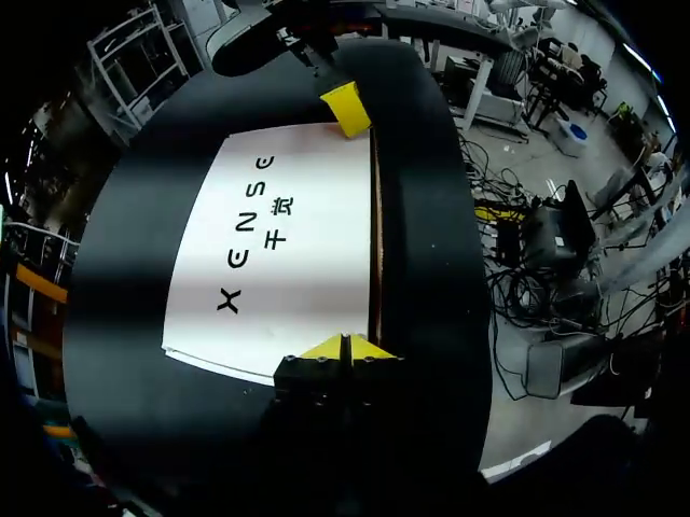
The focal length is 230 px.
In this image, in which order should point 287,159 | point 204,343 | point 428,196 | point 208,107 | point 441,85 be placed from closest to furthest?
1. point 204,343
2. point 287,159
3. point 428,196
4. point 208,107
5. point 441,85

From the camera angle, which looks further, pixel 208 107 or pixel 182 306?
pixel 208 107

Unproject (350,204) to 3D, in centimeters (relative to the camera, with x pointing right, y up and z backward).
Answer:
(0.2, 2.9, -13.5)

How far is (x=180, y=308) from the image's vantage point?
0.117 m

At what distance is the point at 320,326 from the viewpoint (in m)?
0.110

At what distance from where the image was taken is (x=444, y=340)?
0.140m

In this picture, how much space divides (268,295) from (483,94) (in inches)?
68.58

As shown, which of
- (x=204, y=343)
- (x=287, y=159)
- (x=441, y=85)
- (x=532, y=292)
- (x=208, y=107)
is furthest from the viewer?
(x=441, y=85)

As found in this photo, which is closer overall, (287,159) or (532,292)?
(287,159)

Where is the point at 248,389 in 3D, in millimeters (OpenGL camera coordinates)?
(-71, -99, -133)

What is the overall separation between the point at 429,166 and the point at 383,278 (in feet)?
0.397

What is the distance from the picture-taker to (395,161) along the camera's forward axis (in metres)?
0.202

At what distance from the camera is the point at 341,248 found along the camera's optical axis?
4.88 inches

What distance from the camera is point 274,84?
0.968ft

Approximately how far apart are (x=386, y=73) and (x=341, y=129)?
241mm

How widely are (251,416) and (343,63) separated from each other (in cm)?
51.4

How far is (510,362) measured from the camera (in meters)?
0.657

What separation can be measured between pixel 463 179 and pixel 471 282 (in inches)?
4.03

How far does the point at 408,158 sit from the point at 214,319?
0.687 ft

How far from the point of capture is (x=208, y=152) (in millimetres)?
235

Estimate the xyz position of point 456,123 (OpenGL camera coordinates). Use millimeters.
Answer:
(779, 921, -1292)

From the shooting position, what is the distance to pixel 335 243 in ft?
0.411

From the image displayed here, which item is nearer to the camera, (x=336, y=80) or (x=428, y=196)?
(x=336, y=80)
